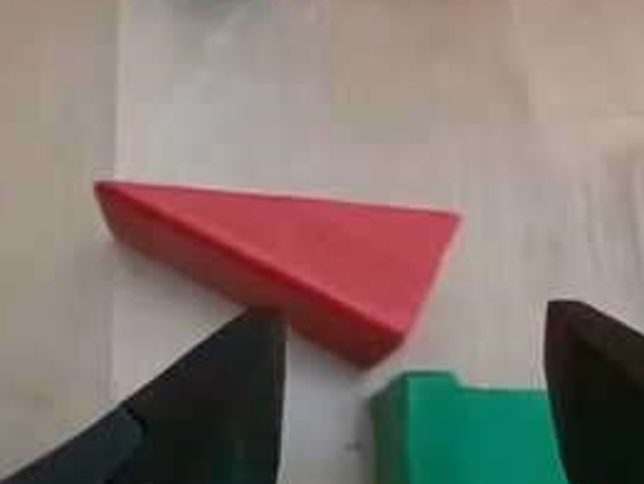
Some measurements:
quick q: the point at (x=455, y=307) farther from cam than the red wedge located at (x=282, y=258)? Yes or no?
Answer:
yes
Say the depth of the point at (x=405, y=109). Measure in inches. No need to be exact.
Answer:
7 in
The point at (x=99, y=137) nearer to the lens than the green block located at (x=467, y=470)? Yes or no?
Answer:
no
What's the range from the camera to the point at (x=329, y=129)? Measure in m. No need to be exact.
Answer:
0.18 m
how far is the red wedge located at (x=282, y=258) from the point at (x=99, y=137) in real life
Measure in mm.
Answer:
58 mm
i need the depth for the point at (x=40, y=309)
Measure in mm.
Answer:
156 mm
